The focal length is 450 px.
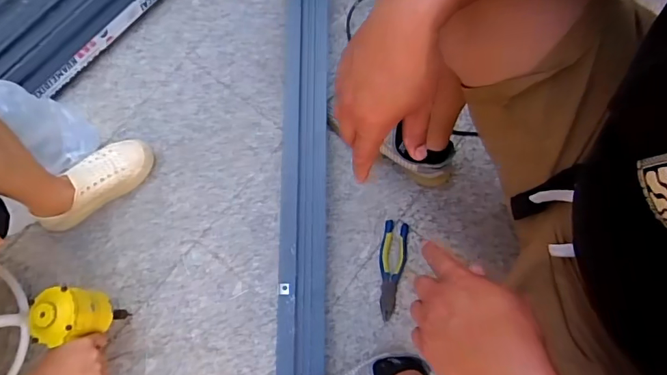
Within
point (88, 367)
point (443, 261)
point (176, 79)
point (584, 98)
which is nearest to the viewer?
point (443, 261)

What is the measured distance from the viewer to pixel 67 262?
916 millimetres

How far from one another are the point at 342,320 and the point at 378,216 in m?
0.220

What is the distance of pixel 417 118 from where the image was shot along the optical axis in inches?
16.73

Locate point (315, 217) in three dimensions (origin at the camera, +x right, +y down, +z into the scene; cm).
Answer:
(-3.6, 6.1, 89.6)

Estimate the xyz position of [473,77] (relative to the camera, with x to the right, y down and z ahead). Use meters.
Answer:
(0.164, -0.129, 0.524)

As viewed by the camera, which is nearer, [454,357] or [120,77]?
[454,357]

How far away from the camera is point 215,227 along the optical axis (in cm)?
91.9

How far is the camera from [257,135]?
96.1 cm

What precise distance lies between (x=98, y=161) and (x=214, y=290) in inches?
13.66

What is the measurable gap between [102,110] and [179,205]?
0.910ft

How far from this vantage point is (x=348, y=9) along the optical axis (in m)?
1.008

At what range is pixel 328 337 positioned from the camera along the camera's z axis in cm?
87.2

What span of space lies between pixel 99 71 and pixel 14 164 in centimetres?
37.1

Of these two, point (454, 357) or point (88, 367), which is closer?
point (454, 357)

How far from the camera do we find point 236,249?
90.6cm

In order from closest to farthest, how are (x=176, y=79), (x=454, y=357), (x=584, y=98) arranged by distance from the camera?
(x=454, y=357), (x=584, y=98), (x=176, y=79)

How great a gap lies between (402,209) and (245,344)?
411mm

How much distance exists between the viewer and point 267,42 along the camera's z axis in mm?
1006

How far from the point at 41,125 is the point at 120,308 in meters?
0.384

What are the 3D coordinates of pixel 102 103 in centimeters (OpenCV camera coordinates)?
(-50.6, -18.3, 97.7)

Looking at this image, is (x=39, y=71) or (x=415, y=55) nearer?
(x=415, y=55)

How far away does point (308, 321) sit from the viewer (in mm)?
825
